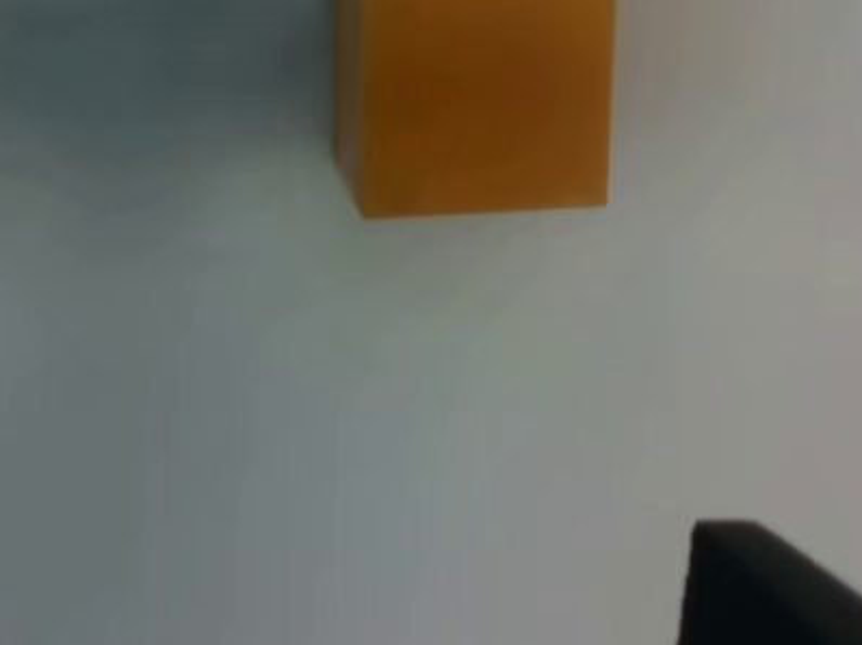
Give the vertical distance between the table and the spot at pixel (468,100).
It's 4.6cm up.
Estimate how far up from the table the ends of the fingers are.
The drop is 14.7cm.
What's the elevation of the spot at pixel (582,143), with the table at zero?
It's 4.7cm up.
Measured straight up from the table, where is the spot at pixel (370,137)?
Its height is 4.6cm.
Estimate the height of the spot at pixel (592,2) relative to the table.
Its height is 4.6cm.
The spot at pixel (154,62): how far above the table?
It's 0.0cm up.
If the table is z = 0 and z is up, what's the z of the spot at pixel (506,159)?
Its height is 4.7cm.
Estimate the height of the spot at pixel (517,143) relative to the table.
It's 4.7cm up.
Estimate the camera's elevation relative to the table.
It's 26.0cm up.
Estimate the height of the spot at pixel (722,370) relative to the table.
It's 0.0cm up.
